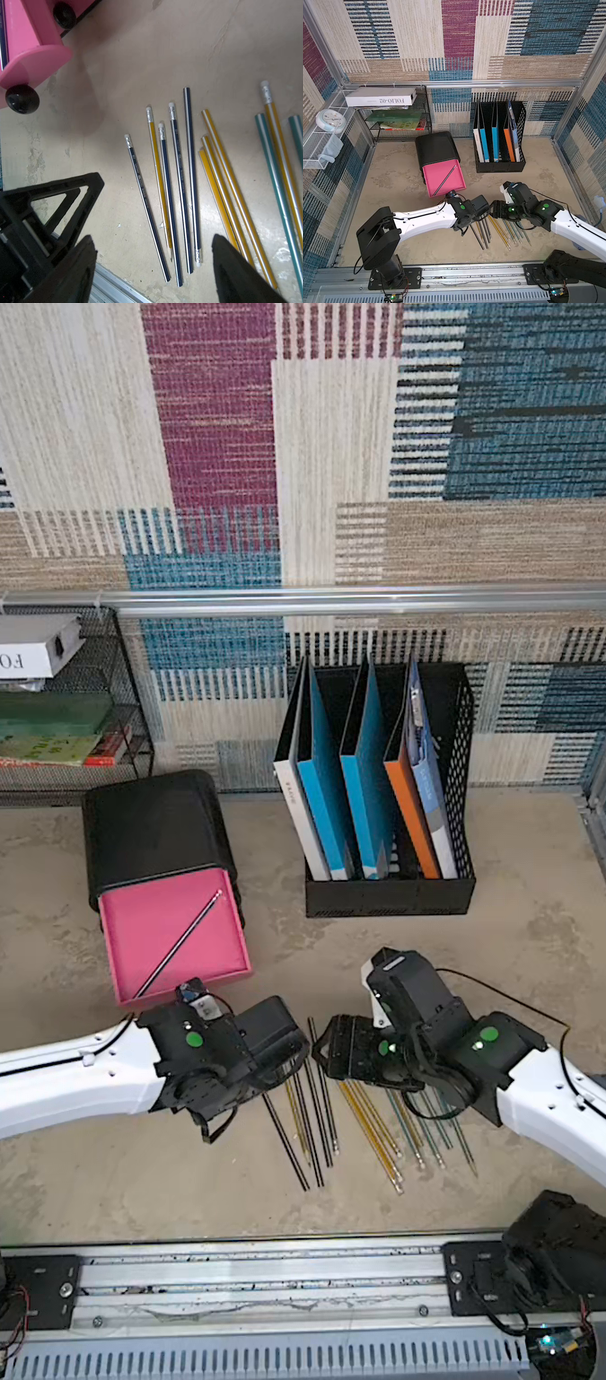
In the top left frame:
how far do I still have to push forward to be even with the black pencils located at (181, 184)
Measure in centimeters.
10.0 centimetres along the approach axis.

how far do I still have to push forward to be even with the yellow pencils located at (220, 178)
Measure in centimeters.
8.3 centimetres along the approach axis.

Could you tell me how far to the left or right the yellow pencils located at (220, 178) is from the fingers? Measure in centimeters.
Probably 6.9 centimetres right.

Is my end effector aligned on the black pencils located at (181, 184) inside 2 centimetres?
no

